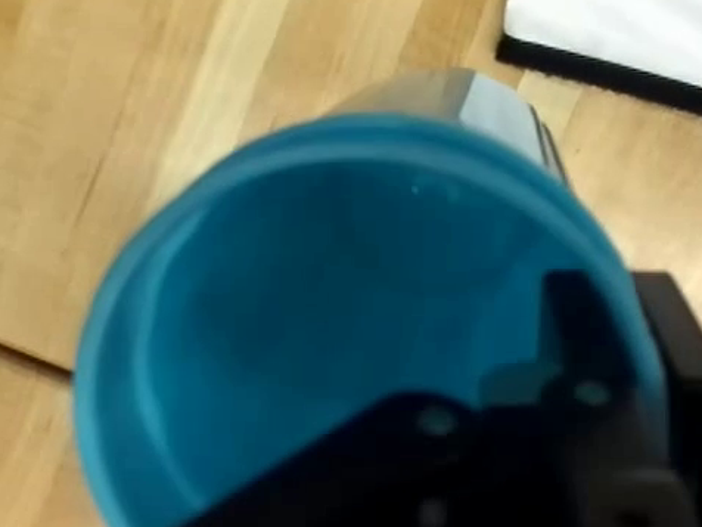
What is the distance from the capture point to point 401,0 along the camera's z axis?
45.4 cm

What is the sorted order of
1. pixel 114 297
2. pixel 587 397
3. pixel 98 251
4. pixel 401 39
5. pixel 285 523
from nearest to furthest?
pixel 285 523 → pixel 587 397 → pixel 114 297 → pixel 401 39 → pixel 98 251

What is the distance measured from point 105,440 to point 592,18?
0.342 m

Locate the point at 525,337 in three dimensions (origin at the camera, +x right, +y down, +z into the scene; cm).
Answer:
(3.5, 1.5, 21.2)

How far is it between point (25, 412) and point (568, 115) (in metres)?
0.292

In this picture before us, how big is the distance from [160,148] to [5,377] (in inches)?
5.42

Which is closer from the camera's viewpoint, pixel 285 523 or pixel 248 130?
pixel 285 523

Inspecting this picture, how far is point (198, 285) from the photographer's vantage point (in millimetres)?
186

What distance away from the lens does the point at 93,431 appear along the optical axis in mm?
156

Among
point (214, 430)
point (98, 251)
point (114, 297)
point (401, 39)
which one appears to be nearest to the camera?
point (114, 297)

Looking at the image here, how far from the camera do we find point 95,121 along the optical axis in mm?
484

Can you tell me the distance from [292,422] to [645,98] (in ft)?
1.007

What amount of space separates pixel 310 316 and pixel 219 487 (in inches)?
1.73

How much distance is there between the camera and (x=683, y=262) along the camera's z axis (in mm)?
480

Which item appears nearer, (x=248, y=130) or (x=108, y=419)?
(x=108, y=419)

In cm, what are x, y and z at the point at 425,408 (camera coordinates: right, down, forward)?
(0.8, 1.6, 11.8)

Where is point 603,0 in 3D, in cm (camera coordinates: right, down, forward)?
(10.6, -11.0, 44.1)

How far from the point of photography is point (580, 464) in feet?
0.348

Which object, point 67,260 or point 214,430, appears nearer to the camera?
point 214,430

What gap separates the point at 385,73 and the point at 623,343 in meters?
0.340

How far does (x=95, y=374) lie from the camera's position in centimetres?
15.4

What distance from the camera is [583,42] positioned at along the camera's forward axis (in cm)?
44.7

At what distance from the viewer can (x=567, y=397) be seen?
0.125 m
